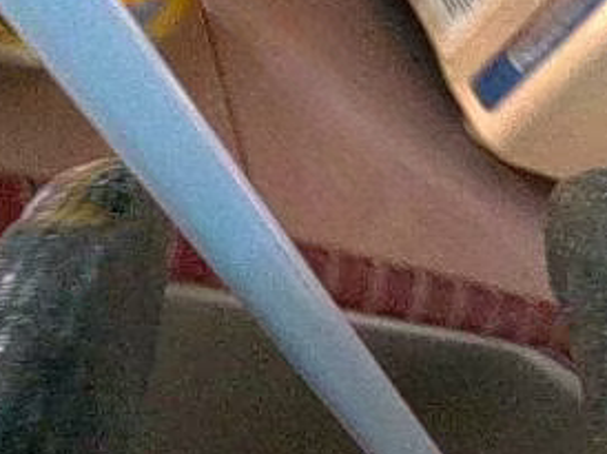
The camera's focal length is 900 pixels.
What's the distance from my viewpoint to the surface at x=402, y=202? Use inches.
12.4 in
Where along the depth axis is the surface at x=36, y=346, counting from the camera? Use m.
0.064 m
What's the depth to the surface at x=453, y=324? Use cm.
30.8 cm
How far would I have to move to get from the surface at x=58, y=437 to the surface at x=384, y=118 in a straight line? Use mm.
292 mm
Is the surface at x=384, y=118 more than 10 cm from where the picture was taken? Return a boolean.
true
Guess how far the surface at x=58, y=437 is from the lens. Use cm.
6.4 cm
